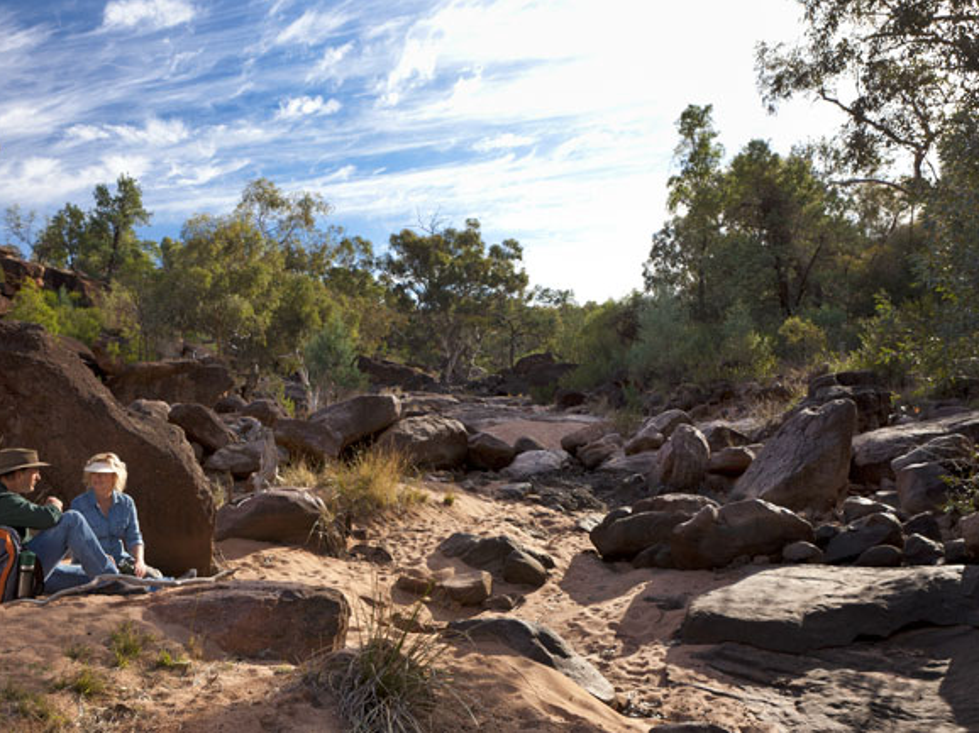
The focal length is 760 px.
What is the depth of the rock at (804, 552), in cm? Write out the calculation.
Edge pixels: (781, 552), (823, 552)
Real size ≈ 39.0 cm
Apparent size = 823 − 781 = 42 px
Distance from the camera = focal length × real size / apparent size = 760 × 39.0 / 42 = 705.7 cm
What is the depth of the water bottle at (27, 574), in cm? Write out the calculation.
Edge pixels: (27, 550), (23, 598)
Real size ≈ 32.0 cm
Apparent size = √((27 − 23)² + (598 − 550)²) = 48 px
Distance from the camera = focal length × real size / apparent size = 760 × 32.0 / 48 = 506.7 cm
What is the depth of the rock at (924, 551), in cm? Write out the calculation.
Edge pixels: (902, 551), (945, 551)
Real size ≈ 36.8 cm
Apparent size = 945 − 902 = 43 px
Distance from the camera = focal length × real size / apparent size = 760 × 36.8 / 43 = 650.4 cm
